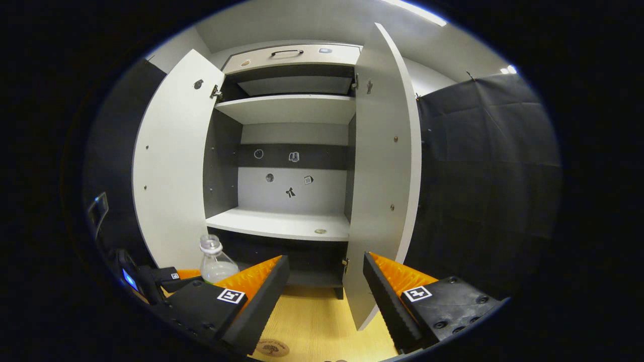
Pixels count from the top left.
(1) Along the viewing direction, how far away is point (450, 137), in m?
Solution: Approx. 0.690 m
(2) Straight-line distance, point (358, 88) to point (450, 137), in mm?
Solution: Approx. 729 mm
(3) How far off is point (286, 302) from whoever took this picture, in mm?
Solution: Approx. 423 mm
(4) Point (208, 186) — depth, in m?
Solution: Approx. 0.434 m
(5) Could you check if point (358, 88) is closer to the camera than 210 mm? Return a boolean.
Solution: False
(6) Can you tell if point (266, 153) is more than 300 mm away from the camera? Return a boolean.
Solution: True
